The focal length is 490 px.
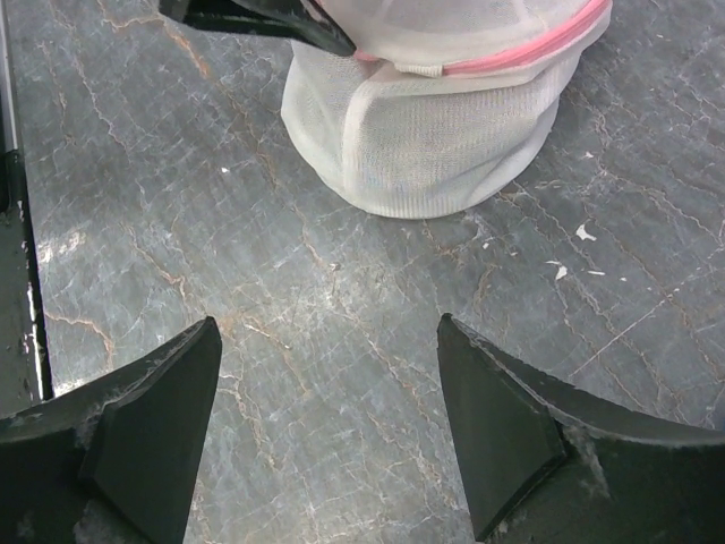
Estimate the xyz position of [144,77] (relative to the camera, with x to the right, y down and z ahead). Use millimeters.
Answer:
(-167, -149, 365)

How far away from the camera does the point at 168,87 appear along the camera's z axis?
357mm

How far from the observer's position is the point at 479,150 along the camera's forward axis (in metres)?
0.257

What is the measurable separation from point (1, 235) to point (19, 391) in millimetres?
123

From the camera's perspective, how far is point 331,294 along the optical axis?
29.5 cm

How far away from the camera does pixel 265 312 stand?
0.301m

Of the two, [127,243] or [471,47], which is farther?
[127,243]

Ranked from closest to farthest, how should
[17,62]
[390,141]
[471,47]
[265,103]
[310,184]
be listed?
[471,47]
[390,141]
[310,184]
[265,103]
[17,62]

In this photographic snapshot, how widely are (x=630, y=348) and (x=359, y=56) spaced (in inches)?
7.89

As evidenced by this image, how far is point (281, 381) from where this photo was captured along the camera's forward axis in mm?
289

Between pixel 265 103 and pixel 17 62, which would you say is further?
pixel 17 62

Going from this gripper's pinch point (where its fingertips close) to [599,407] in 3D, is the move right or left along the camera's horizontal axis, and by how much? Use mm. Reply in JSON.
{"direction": "right", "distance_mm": 51}

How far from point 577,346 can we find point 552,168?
101mm

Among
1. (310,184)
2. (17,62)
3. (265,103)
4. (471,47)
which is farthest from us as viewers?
(17,62)

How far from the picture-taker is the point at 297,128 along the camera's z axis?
0.303 meters

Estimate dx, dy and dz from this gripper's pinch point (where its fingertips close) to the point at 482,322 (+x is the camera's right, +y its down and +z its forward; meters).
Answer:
(0.076, 0.010, 0.125)

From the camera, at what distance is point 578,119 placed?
28.9 centimetres

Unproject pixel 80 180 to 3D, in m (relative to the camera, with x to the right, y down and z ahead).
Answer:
(-0.212, -0.069, 0.355)

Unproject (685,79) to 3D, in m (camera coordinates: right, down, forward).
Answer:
(0.179, -0.107, 0.282)

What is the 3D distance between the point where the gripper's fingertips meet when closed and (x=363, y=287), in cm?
14.4

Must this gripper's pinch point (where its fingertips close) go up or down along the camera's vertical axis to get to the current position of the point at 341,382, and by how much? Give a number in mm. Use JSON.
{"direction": "down", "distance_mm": 46}

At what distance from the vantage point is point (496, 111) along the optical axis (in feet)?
0.803

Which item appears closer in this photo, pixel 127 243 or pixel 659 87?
pixel 659 87

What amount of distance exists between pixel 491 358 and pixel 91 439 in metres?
0.079

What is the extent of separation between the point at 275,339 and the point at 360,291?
0.059 meters

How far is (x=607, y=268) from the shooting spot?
0.877ft

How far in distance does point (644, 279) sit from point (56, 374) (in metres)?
0.367
